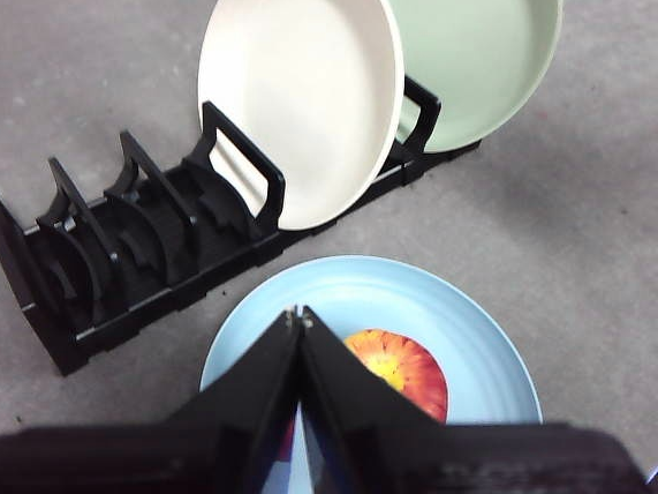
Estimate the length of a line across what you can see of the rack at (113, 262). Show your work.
Physical span ≈ 17.7 cm
Opposite edges: (10, 281), (252, 143)
Apparent span = √((252 − 10)² + (281 − 143)²) = 279 px
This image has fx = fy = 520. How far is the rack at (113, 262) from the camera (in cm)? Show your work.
Distance = focal length × physical span / apparent span = 520 × 17.7 / 279 = 33.0 cm
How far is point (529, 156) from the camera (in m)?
0.498
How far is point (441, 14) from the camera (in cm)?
45.4
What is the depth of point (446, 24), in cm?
45.2
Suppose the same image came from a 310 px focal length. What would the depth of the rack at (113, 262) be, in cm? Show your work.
Distance = focal length × physical span / apparent span = 310 × 17.7 / 279 = 19.7 cm
